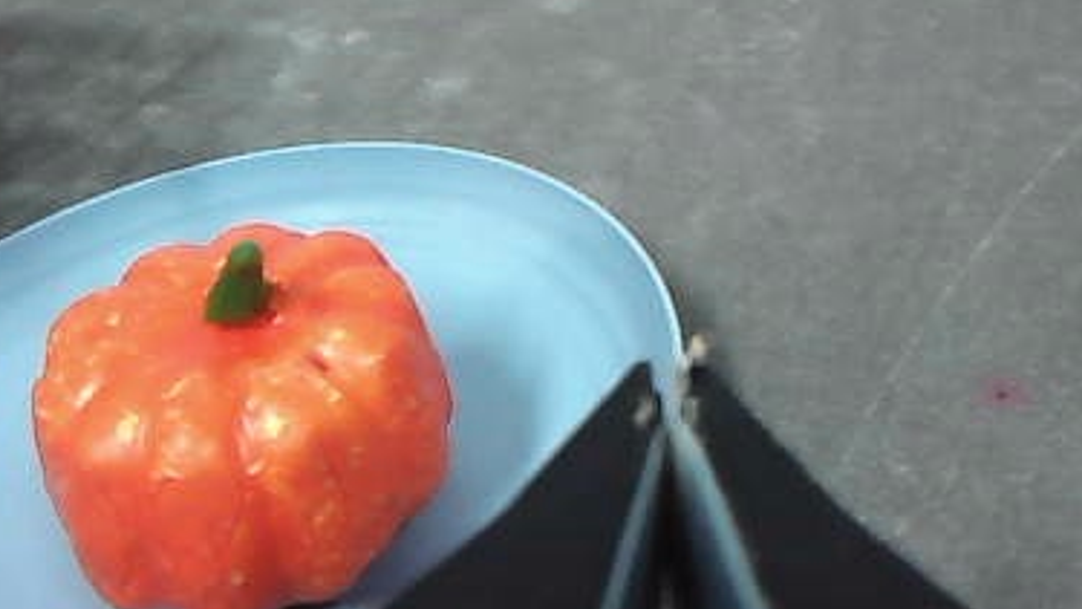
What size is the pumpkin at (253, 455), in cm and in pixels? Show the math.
Physical size ≈ 7.5 cm
Edge pixels: (196, 246), (295, 605)
Apparent size = √((295 − 196)² + (605 − 246)²) = 372 px
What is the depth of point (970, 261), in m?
0.329
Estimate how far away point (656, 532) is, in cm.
11.0
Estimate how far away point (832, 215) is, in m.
0.350
